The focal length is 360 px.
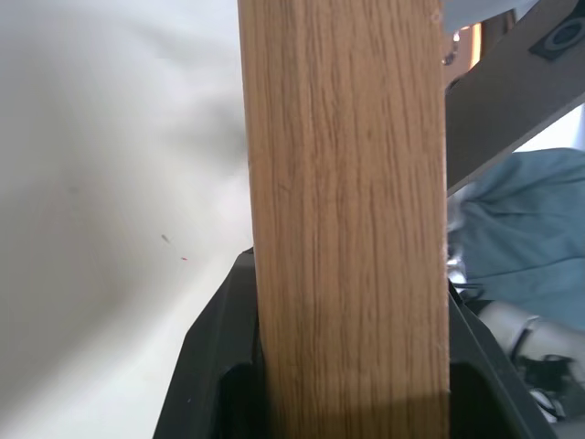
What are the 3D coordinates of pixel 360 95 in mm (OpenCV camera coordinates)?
(11, -20, 58)

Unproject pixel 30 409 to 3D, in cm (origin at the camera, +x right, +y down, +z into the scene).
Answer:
(-10.3, 7.4, 14.0)

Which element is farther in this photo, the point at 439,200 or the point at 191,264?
the point at 191,264

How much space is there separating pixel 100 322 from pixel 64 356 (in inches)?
0.87

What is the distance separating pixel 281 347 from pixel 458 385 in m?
0.031

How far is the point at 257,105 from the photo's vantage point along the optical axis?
0.061 meters

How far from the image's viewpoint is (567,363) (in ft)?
0.924

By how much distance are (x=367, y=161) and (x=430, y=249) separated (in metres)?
0.018

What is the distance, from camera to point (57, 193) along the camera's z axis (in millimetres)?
170

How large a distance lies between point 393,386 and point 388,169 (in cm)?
3.5

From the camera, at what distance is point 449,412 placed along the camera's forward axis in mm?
62

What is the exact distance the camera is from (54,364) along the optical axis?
151 millimetres

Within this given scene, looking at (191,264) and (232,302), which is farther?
(191,264)

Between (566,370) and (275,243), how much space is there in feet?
1.077

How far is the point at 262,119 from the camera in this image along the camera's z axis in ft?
0.198

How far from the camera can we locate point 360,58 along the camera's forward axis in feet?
0.189

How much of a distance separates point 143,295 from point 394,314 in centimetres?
17.8

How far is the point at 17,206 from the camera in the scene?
0.153 meters

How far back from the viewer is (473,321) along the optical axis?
0.068m

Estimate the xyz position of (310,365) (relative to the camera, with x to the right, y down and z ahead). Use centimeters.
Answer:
(0.3, 2.4, 5.9)
